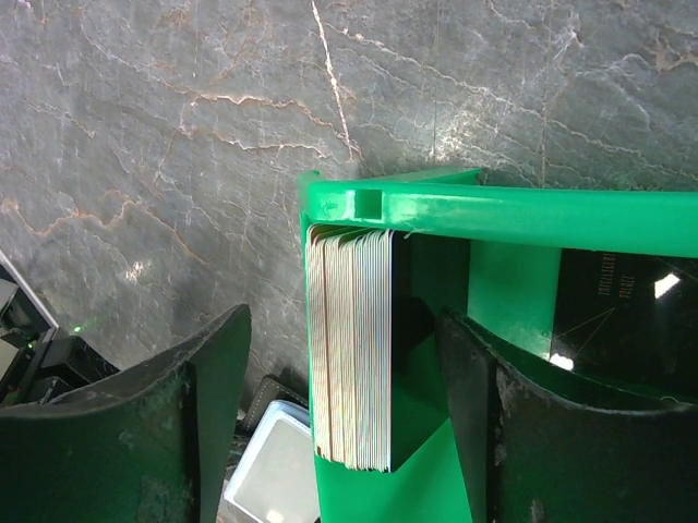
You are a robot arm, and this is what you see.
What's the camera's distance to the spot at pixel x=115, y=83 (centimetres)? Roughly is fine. 26 cm
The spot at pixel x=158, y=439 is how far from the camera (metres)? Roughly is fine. 0.07 m
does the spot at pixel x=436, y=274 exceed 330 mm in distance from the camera No
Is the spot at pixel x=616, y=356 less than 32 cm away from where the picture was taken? Yes
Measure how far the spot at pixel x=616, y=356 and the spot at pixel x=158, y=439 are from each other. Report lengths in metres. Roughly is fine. 0.15 m
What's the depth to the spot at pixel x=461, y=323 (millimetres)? 121 mm
